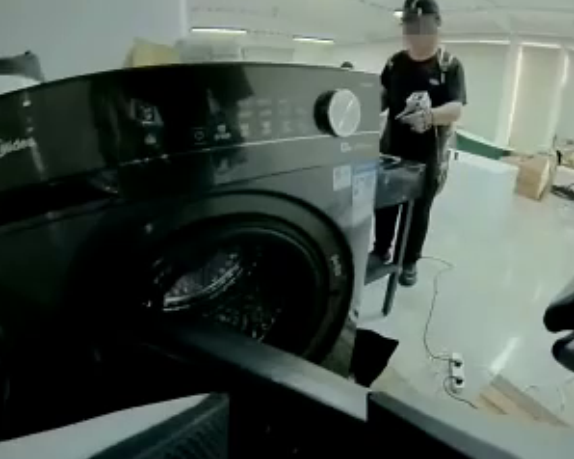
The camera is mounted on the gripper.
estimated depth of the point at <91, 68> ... 123.4 cm.
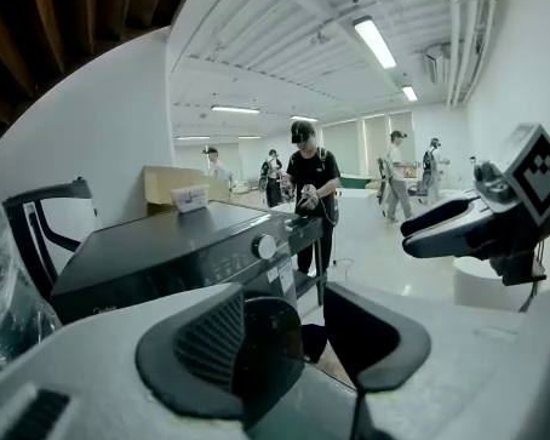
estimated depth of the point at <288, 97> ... 383.6 cm.
